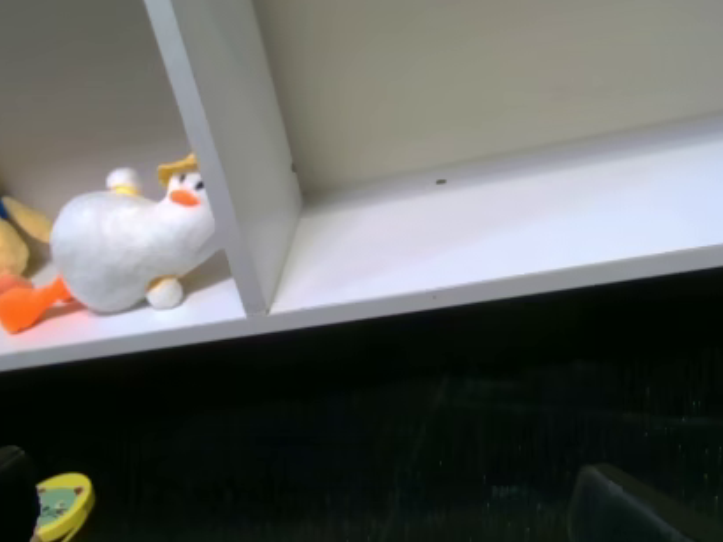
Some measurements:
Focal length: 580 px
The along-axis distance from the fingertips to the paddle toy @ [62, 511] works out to 6.1 in.
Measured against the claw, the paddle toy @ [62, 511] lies left.
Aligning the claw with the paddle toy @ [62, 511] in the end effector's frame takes 5.8 in left and 7.8 in down.
